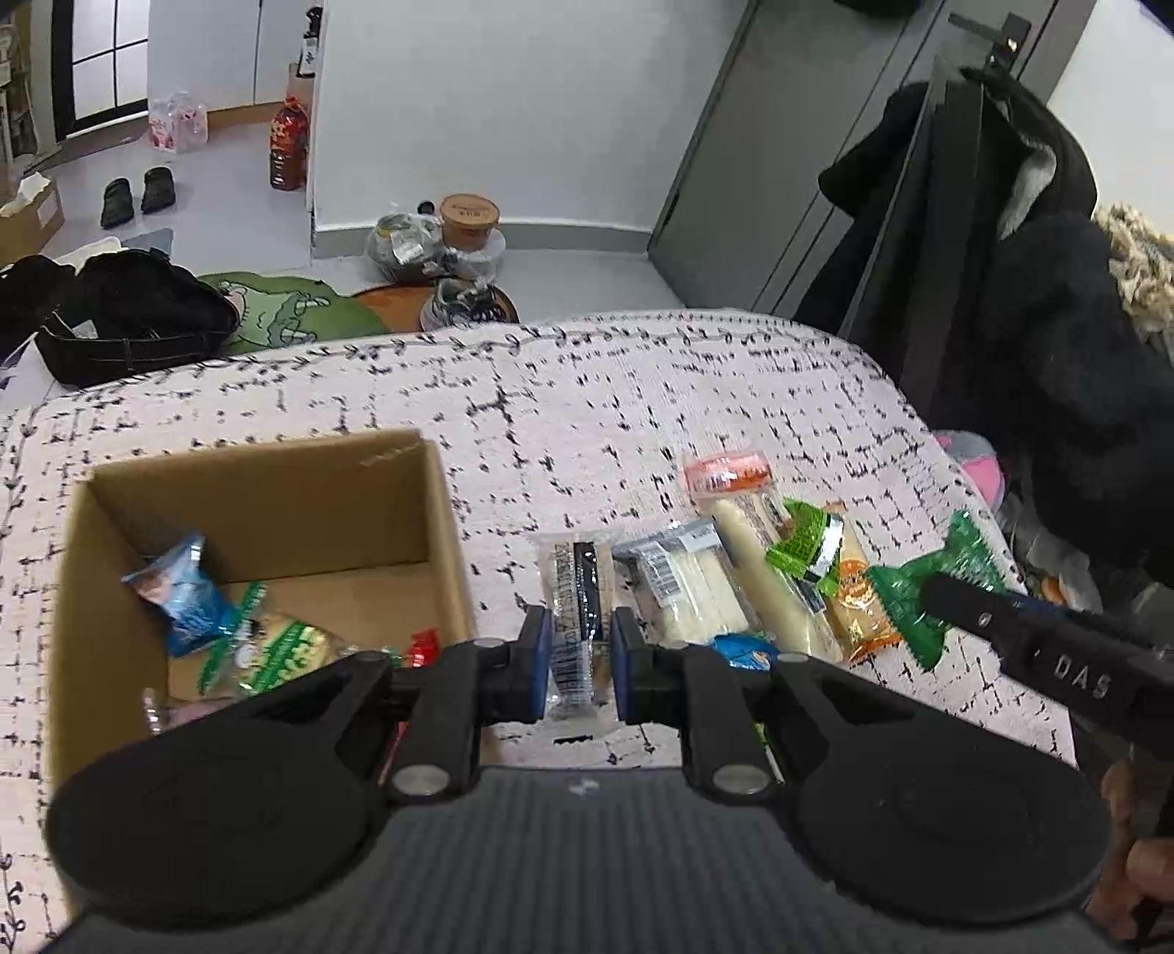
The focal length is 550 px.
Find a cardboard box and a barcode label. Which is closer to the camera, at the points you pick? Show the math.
Cardboard box: at (348, 525), depth ≈ 21.9 cm
Barcode label: at (666, 588), depth ≈ 26.6 cm
Depths: 21.9 < 26.6
Closer to the camera: cardboard box
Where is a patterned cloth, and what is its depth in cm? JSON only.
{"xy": [572, 425], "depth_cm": 33.8}
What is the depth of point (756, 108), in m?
0.992
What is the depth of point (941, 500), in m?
0.357
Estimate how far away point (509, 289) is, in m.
1.208
